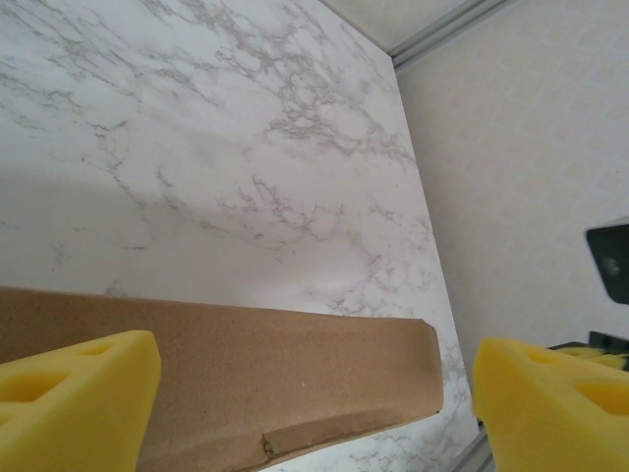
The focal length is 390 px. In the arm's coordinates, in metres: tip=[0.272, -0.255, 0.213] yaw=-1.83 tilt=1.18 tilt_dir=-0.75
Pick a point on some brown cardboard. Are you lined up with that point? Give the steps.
Brown cardboard: pixel (262, 387)
Going straight down, the gripper lands at: (217, 365)
Offset right in the picture: about 0.019 m
Offset up in the picture: about -0.005 m
Picture right, in the arm's axes = (cos(yaw), sin(yaw)) = (cos(-1.83), sin(-1.83)) = (-0.256, -0.967)
Picture up, in the arm's axes = (-sin(yaw), cos(yaw)) = (0.967, -0.256)
Move = offset right * picture right + offset up * picture up = 0.019 * (-0.256, -0.967) + (-0.005) * (0.967, -0.256) = (-0.010, -0.017) m
New position = tip + move = (0.272, -0.255) + (-0.010, -0.017) = (0.262, -0.272) m
Distance to move = sqrt((-0.010)^2 + (-0.017)^2) = 0.01972 m
Lined up (within 0.02 m)? 0.01972 < 0.02, so yes
